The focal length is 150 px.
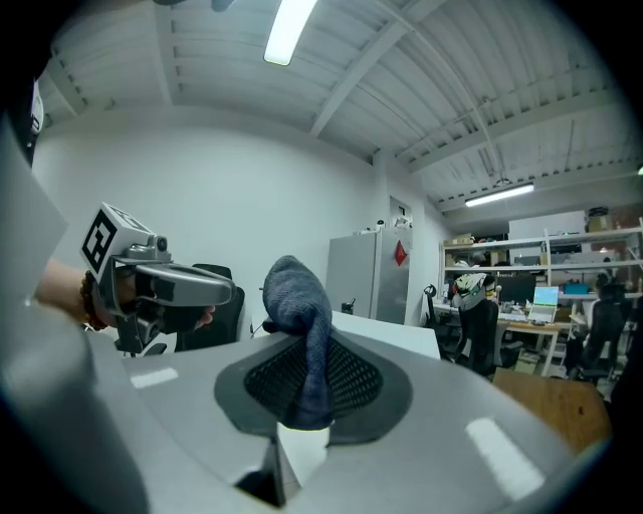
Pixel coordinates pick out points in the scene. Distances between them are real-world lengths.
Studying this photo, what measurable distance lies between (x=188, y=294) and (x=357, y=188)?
1.92m

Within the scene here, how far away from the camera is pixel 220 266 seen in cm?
102.7

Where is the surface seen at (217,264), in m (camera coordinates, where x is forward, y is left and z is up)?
(1.072, 0.819, -0.071)

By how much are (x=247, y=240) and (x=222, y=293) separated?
1178 millimetres

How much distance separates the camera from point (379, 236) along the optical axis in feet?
3.21

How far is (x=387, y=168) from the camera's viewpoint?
170.5 cm

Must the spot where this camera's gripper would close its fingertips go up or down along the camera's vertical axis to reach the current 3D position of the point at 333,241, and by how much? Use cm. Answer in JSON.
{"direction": "up", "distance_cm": 18.2}

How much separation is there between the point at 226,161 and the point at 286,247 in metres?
0.98

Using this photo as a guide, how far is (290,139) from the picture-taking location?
1388 mm

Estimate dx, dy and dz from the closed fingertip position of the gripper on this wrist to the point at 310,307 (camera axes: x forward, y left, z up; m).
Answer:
(-0.010, -0.001, 0.019)

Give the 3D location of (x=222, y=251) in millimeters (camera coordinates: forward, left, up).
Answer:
(1095, 786, 33)

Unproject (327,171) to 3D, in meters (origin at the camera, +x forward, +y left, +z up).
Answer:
(1.556, -0.072, 0.939)

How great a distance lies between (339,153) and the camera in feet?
5.42

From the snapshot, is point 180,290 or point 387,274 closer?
point 180,290

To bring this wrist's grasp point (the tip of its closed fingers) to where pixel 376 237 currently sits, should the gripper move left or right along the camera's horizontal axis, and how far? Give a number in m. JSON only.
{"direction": "right", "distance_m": 0.389}

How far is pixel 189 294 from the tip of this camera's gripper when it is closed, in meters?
0.12

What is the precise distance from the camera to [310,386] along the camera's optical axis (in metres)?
0.09

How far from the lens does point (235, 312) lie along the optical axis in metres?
1.02

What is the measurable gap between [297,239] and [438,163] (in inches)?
83.12

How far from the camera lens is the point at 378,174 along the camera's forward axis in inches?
70.68

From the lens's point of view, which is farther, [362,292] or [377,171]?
[377,171]

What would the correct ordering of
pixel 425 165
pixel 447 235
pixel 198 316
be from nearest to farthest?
pixel 198 316, pixel 425 165, pixel 447 235

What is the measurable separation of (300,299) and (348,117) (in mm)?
2108

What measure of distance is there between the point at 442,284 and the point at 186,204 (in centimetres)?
394.8

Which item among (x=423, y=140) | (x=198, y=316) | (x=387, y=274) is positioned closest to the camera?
(x=198, y=316)

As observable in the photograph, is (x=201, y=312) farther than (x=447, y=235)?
No

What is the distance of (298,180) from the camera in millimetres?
1410
